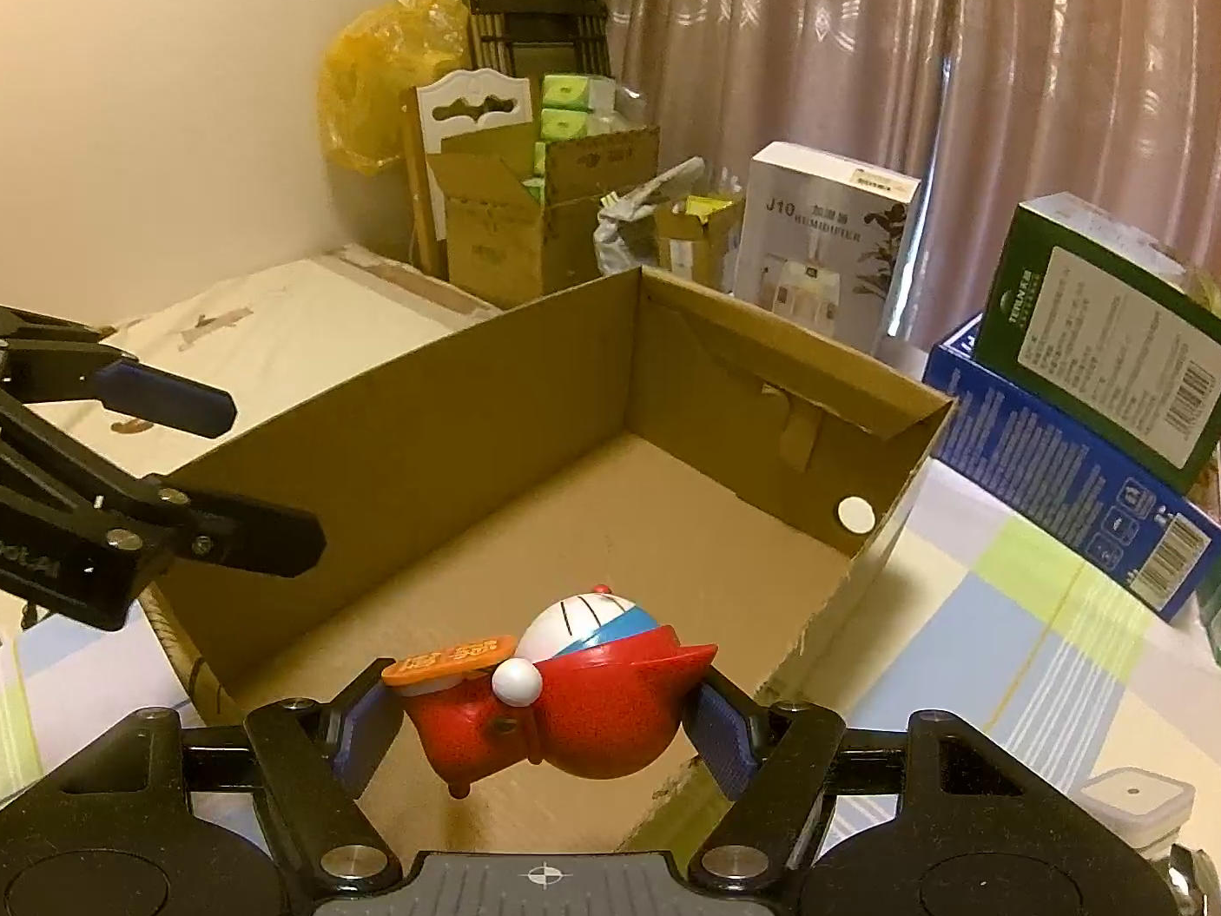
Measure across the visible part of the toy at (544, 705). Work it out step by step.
Actual size: about 5.9 cm
Edge pixels: (425, 751), (705, 645)
Size in the image = sqrt((705 - 425)^2 + (751 - 645)^2) = 299 px
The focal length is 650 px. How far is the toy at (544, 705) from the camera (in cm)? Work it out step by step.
Distance = focal length * actual size / size in the image = 650 * 5.9 / 299 = 12.8 cm
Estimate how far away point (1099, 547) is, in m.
0.348
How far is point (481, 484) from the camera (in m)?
0.379
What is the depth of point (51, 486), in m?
0.096
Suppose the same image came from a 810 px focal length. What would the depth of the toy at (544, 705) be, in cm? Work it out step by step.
Distance = focal length * actual size / size in the image = 810 * 5.9 / 299 = 16.0 cm
